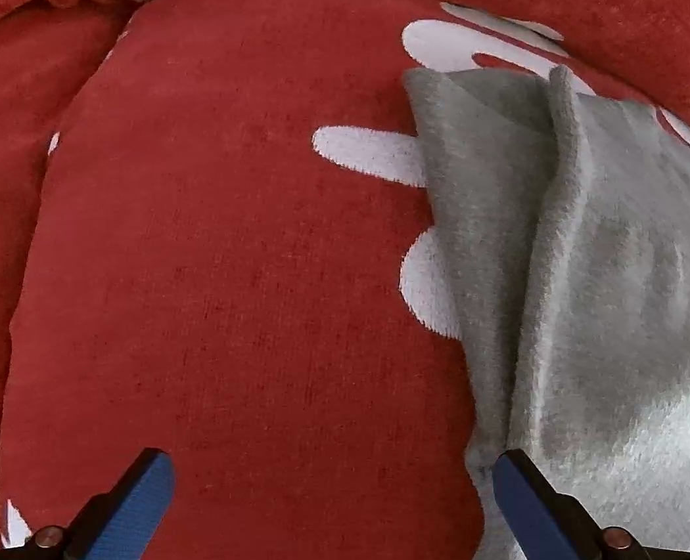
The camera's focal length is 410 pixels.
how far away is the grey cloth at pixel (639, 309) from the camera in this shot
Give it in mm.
about 164 mm

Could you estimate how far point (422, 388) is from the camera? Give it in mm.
about 143 mm

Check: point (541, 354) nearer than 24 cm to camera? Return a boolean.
true

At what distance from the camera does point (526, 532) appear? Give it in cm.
about 8 cm

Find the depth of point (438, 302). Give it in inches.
about 6 in

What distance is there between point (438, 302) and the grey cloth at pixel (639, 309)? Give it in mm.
about 112 mm

